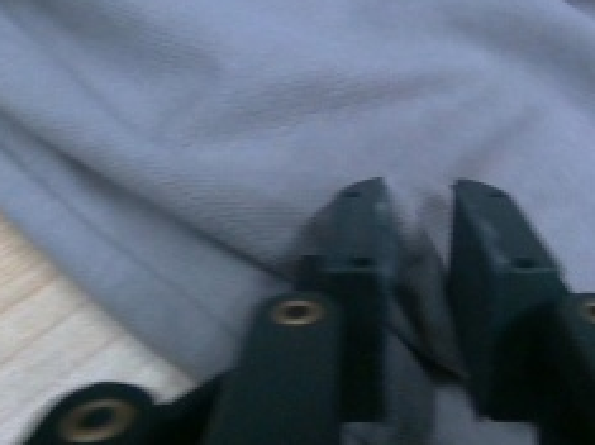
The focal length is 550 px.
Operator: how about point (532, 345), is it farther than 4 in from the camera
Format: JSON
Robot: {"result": false}
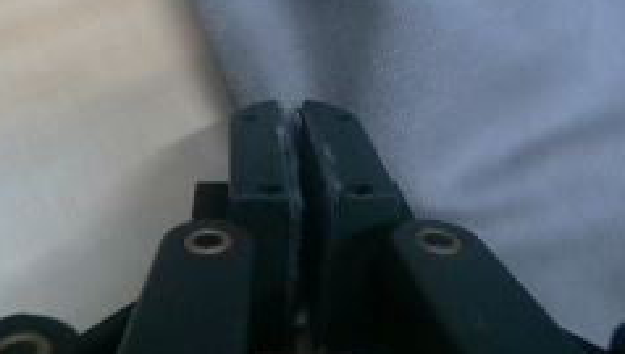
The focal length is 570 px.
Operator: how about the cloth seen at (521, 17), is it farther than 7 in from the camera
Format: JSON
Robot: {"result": false}
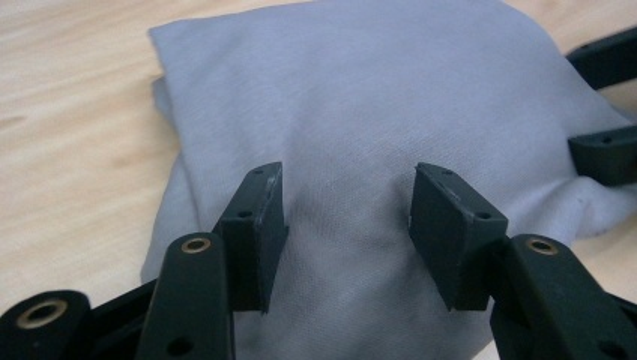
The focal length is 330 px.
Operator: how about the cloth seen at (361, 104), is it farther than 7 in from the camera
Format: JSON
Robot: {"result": false}
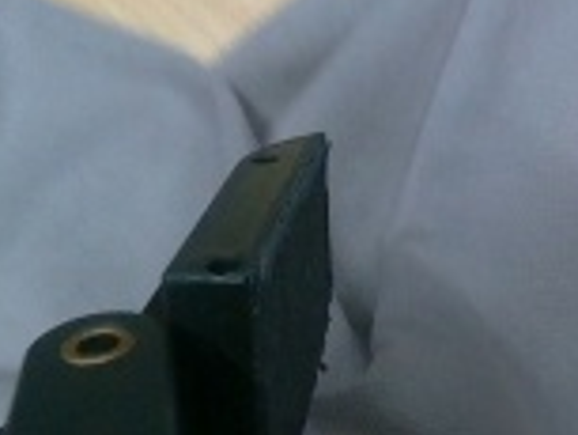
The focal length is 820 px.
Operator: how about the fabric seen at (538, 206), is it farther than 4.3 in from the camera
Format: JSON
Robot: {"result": true}
